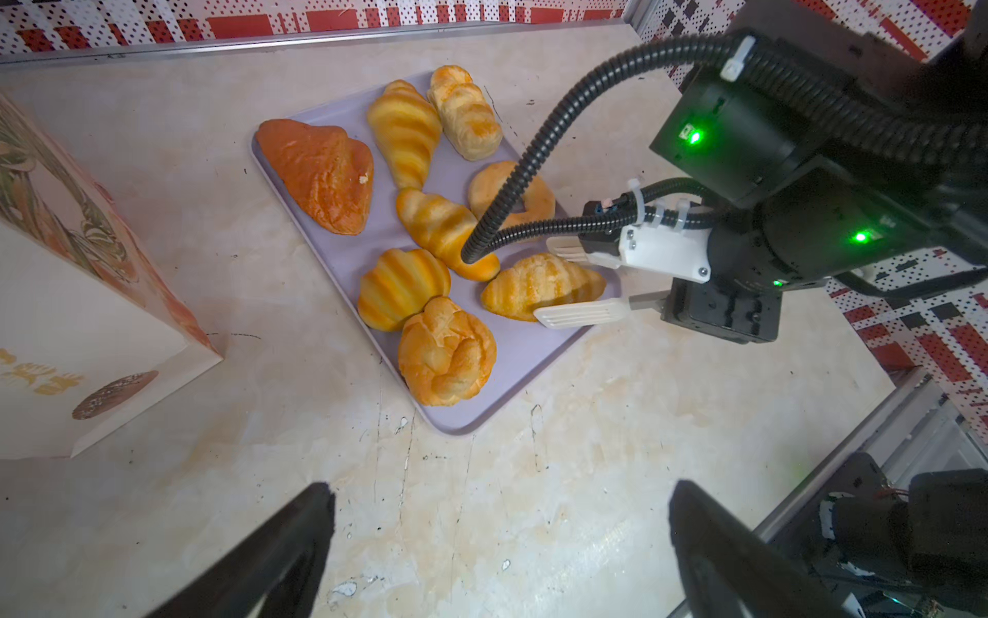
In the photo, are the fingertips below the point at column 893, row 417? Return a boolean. True.
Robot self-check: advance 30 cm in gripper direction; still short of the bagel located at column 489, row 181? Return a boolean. True
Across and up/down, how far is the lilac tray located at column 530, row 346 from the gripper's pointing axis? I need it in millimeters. Shift 34 mm right and 113 mm down.
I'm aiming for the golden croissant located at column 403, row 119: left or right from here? Looks like left.
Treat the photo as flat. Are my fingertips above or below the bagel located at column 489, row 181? In the photo, the fingertips are below the bagel located at column 489, row 181.
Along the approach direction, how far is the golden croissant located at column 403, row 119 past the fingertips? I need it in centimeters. Around 36.4 cm forward.
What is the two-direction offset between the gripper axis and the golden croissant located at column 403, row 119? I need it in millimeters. Go 102 mm left and 88 mm up.
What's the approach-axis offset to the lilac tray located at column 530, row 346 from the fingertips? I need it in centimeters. Looks like 24.8 cm.
